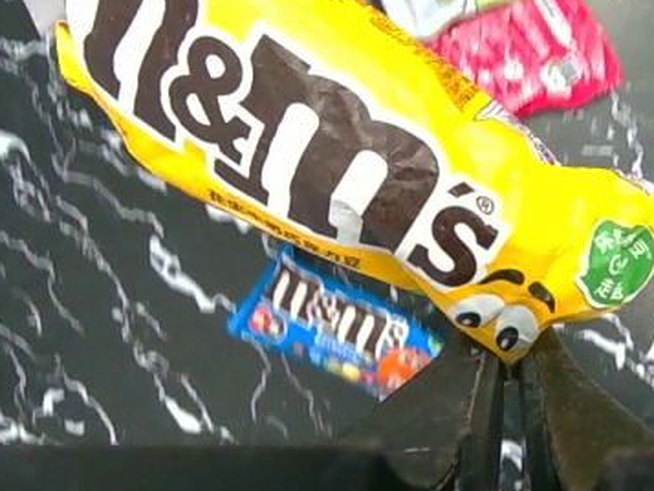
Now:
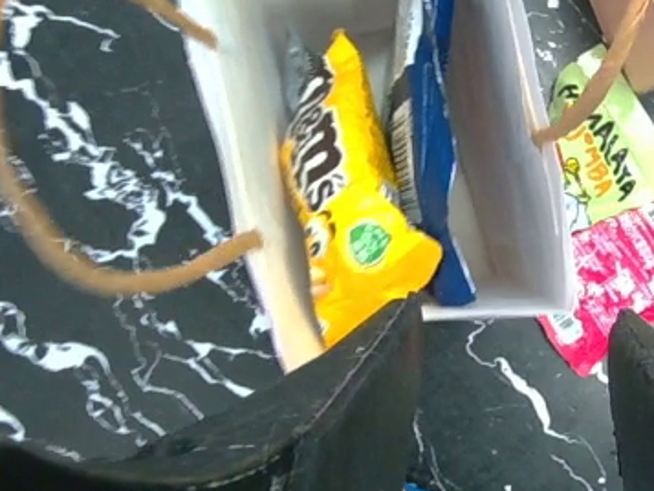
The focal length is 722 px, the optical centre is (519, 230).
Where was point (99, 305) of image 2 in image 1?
[17, 96]
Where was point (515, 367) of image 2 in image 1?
hidden
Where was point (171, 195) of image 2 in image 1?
out of view
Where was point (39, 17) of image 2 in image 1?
out of view
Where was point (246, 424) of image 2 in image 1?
on the gripper
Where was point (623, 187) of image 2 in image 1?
out of view
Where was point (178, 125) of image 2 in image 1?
out of view
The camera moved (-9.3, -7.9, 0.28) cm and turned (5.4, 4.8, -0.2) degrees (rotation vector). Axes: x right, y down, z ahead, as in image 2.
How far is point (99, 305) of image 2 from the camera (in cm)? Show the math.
Same point in image 1: (17, 96)
Lens distortion: too large to triangulate
Depth by eye ≈ 37.9 cm
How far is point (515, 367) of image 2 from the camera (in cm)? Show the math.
Same point in image 1: hidden, so can't triangulate
Depth by eye ≈ 40.3 cm
